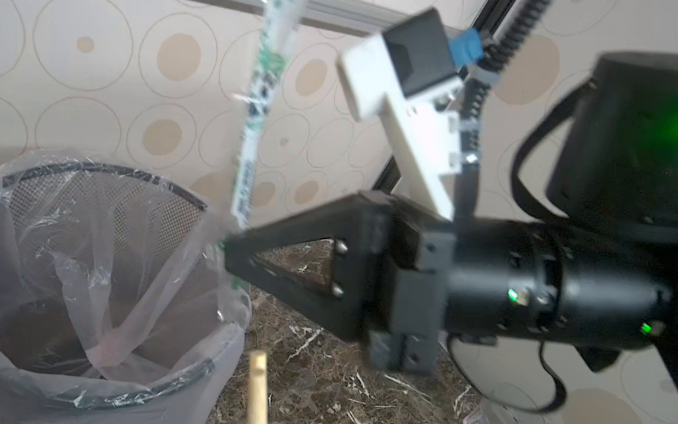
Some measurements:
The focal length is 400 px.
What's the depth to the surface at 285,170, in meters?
Approximately 0.745 m.
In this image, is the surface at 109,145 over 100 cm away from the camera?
no
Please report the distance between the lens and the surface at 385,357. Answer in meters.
0.180 m or so.
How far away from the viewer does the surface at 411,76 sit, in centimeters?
Depth: 19.4 cm.
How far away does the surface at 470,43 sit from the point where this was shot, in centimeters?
It's roughly 20.2 cm from the lens.
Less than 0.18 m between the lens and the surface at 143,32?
no
